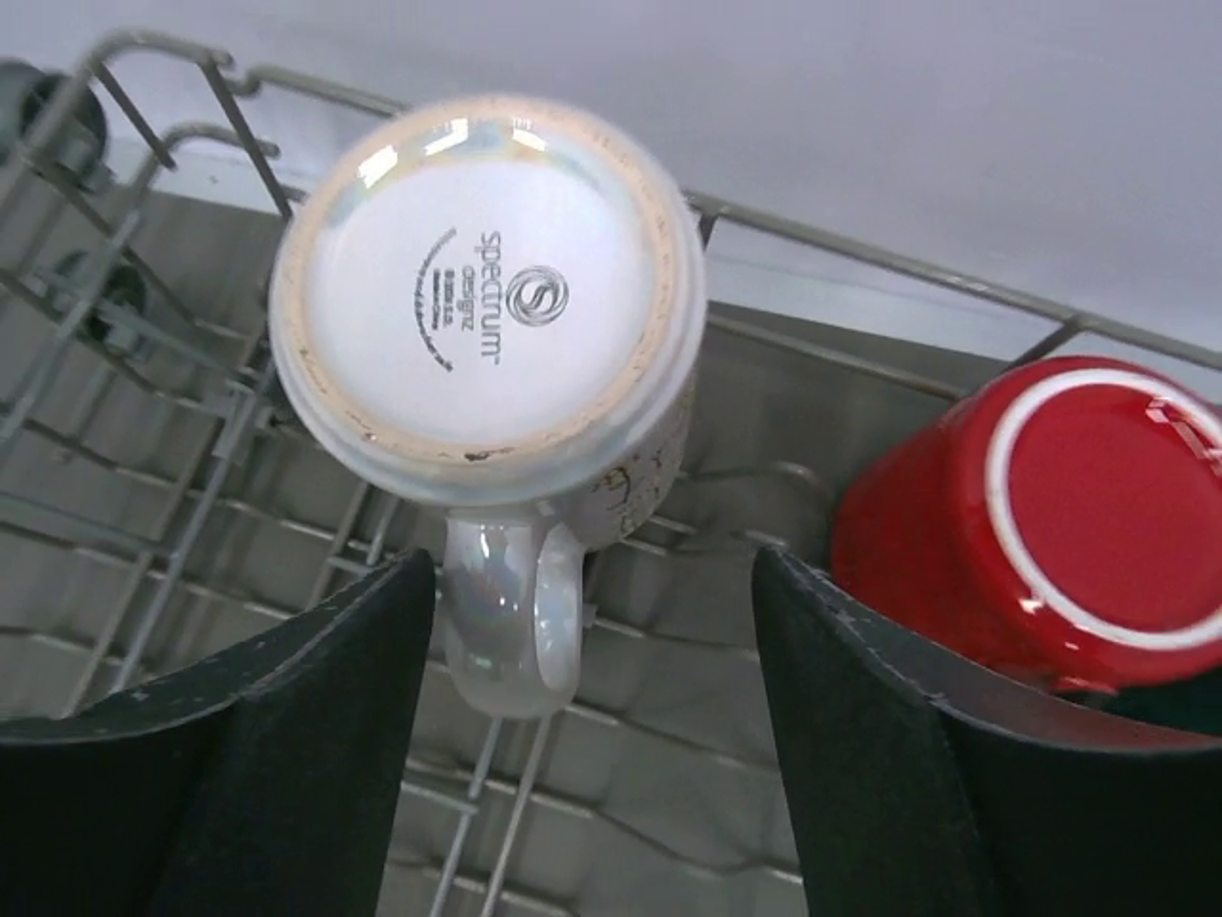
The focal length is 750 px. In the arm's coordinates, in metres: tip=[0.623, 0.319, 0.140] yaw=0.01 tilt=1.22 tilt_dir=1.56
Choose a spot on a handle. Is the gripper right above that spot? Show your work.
Handle: pixel (510, 574)
Where the gripper would land: (590, 571)
Offset right in the picture: about -0.016 m
Offset up in the picture: about -0.003 m
Picture right, in the arm's axes = (cos(yaw), sin(yaw)) = (cos(0.01), sin(0.01)) = (1.000, 0.010)
Picture up, in the arm's axes = (-sin(yaw), cos(yaw)) = (-0.010, 1.000)
Move = offset right * picture right + offset up * picture up = -0.016 * (1.000, 0.010) + (-0.003) * (-0.010, 1.000) = (-0.016, -0.003) m
Target = tip + move = (0.623, 0.319) + (-0.016, -0.003) = (0.607, 0.316) m
Distance to move = sqrt((-0.016)^2 + (-0.003)^2) = 0.016 m
Lined up (within 0.02 m)? 0.016 < 0.02, so yes
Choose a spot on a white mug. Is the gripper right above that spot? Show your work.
White mug: pixel (489, 276)
Where the gripper would land: (590, 571)
Offset right in the picture: about -0.021 m
Offset up in the picture: about 0.046 m
Picture right, in the arm's axes = (cos(yaw), sin(yaw)) = (cos(0.01), sin(0.01)) = (1.000, 0.010)
Picture up, in the arm's axes = (-sin(yaw), cos(yaw)) = (-0.010, 1.000)
Move = offset right * picture right + offset up * picture up = -0.021 * (1.000, 0.010) + 0.046 * (-0.010, 1.000) = (-0.021, 0.046) m
Target = tip + move = (0.623, 0.319) + (-0.021, 0.046) = (0.602, 0.365) m
Distance to move = sqrt((-0.021)^2 + 0.046^2) = 0.051 m
Lined up (within 0.02 m)? 0.051 >= 0.02, so no
